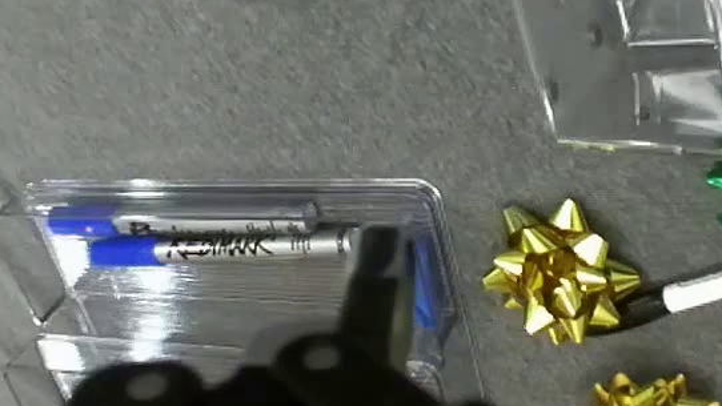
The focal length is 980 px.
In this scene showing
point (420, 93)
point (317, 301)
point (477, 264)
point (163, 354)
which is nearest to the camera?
point (420, 93)

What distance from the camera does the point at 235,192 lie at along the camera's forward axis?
526mm

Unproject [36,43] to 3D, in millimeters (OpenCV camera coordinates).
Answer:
(-165, -83, 533)

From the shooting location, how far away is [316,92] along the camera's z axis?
1.553ft

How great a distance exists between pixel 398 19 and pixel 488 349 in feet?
0.602

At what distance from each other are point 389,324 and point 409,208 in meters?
0.352

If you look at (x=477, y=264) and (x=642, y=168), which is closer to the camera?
(x=642, y=168)

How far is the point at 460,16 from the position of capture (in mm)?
418

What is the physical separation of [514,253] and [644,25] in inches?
7.01

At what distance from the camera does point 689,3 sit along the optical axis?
10.95 inches

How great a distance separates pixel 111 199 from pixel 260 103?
124mm

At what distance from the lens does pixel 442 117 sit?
0.449m

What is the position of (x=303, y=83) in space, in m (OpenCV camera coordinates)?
(-0.027, -0.058, 0.474)

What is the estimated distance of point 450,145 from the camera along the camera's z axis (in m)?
0.456

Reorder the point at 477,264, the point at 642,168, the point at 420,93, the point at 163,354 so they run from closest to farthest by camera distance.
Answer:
the point at 642,168 < the point at 420,93 < the point at 477,264 < the point at 163,354

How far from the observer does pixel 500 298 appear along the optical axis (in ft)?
1.590

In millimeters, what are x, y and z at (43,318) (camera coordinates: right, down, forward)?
(-195, 72, 651)

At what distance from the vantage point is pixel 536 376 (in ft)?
1.663

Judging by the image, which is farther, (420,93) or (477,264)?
(477,264)

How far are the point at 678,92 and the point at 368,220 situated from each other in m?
0.223

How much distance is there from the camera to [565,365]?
49.3 centimetres

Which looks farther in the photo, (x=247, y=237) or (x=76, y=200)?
(x=76, y=200)

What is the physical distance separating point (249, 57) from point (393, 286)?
356mm
